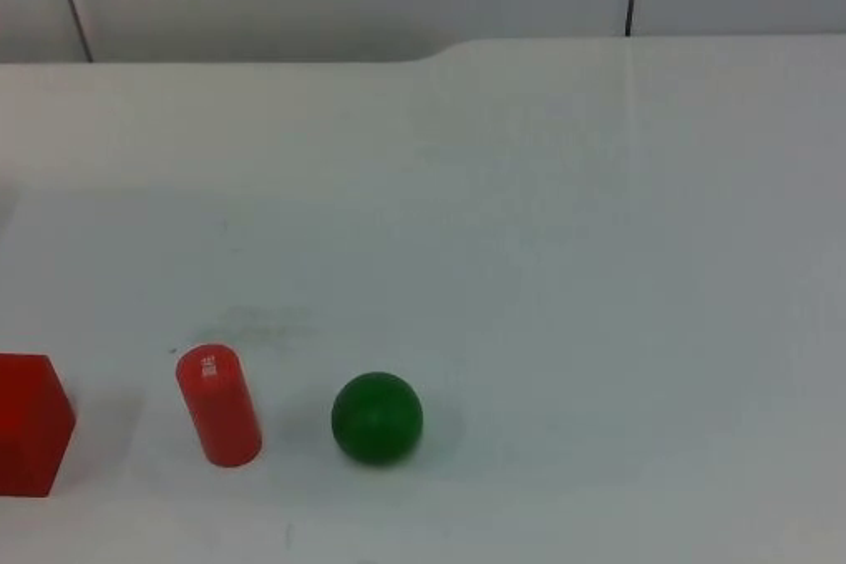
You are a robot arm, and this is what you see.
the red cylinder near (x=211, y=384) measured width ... 3 cm
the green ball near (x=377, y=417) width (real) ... 4 cm
